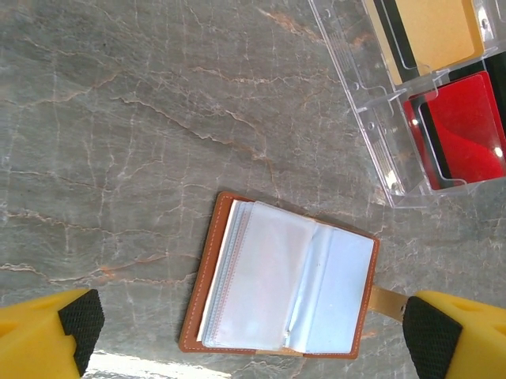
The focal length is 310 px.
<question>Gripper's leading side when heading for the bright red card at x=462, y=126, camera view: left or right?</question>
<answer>right</answer>
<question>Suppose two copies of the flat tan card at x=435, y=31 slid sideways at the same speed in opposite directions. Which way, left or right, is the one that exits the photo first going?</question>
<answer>right</answer>
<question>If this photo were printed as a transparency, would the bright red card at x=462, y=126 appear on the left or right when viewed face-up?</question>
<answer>right</answer>
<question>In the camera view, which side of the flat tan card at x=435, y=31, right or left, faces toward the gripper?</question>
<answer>left</answer>
